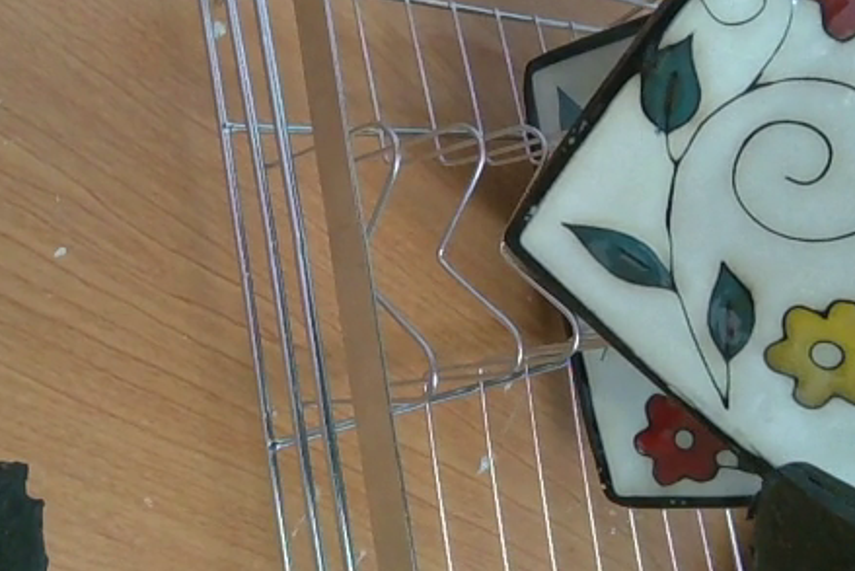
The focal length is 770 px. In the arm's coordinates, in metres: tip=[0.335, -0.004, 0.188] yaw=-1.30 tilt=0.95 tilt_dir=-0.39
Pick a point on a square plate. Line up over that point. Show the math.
Square plate: pixel (776, 207)
Going straight down, the gripper lands at: (16, 472)
Error right in the image ~ 0.162 m
Error up in the image ~ 0.076 m
Image right, in the arm's axes = (cos(yaw), sin(yaw)) = (cos(-1.30), sin(-1.30)) = (0.267, -0.964)
Image up, in the arm's axes = (-sin(yaw), cos(yaw)) = (0.964, 0.267)
Move = error right * image right + error up * image up = 0.162 * (0.267, -0.964) + 0.076 * (0.964, 0.267) = (0.117, -0.136) m
Goal = tip + move = (0.335, -0.004) + (0.117, -0.136) = (0.452, -0.140) m
Length of the move = sqrt(0.117**2 + (-0.136)**2) = 0.179 m
Already lined up (within 0.02 m)? 0.179 >= 0.02, so no
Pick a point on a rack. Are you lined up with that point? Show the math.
Rack: pixel (460, 558)
Going straight down, the gripper lands at: (16, 472)
Error right in the image ~ 0.184 m
Error up in the image ~ -0.040 m
Image right, in the arm's axes = (cos(yaw), sin(yaw)) = (cos(-1.30), sin(-1.30)) = (0.267, -0.964)
Image up, in the arm's axes = (-sin(yaw), cos(yaw)) = (0.964, 0.267)
Move = error right * image right + error up * image up = 0.184 * (0.267, -0.964) + (-0.040) * (0.964, 0.267) = (0.011, -0.188) m
Goal = tip + move = (0.335, -0.004) + (0.011, -0.188) = (0.346, -0.192) m
Length of the move = sqrt(0.011**2 + (-0.188)**2) = 0.188 m
Lined up (within 0.02 m)? 0.188 >= 0.02, so no
